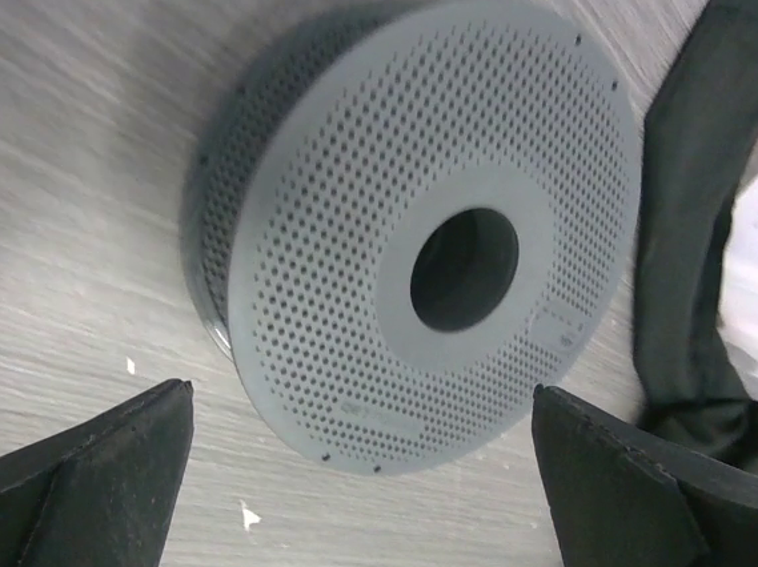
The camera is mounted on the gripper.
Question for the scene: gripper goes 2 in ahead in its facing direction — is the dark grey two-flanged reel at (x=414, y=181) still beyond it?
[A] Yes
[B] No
[A] Yes
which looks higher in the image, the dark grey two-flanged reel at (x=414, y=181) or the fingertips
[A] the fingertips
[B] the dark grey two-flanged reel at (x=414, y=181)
[B] the dark grey two-flanged reel at (x=414, y=181)
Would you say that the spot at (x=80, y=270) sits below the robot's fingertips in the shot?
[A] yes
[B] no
[B] no
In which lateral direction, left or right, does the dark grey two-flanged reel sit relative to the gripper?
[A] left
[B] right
[B] right
